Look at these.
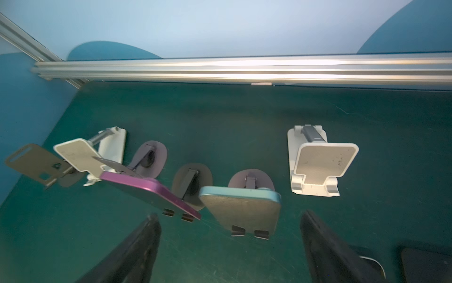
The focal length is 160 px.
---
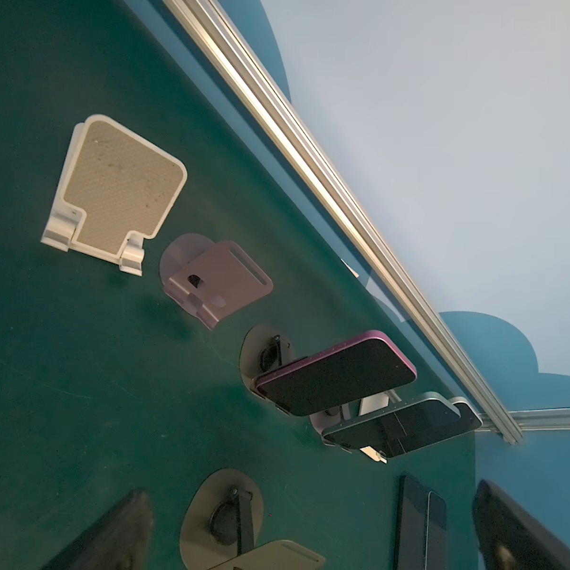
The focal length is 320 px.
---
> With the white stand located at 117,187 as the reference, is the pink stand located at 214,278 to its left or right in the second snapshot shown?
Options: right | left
right
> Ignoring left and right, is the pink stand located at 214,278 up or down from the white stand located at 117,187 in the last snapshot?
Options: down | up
down
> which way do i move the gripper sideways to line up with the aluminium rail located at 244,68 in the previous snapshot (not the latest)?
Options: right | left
right
